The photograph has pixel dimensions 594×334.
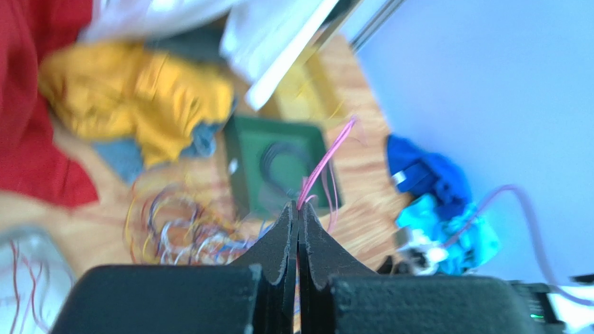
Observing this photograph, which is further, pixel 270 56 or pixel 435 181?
pixel 435 181

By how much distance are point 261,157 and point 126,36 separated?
0.947 ft

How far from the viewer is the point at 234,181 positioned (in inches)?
20.67

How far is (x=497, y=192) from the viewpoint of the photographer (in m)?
0.739

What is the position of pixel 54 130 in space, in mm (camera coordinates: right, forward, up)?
(-340, 432, 52)

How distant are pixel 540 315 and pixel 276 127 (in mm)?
499

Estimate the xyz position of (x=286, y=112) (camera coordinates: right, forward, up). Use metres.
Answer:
(-0.023, 0.692, 0.121)

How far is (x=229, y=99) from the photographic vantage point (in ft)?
1.564

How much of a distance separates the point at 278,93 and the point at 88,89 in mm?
382

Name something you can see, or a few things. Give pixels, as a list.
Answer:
- thin pink cable (325, 158)

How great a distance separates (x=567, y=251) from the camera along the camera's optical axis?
25.32 inches

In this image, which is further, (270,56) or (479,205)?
(479,205)

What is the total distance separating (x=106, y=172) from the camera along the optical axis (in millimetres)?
447

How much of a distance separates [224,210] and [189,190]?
66 millimetres

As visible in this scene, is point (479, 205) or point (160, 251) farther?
point (479, 205)

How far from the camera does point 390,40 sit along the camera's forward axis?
930 millimetres

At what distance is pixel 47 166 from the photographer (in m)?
0.389

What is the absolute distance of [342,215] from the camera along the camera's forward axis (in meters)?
0.650
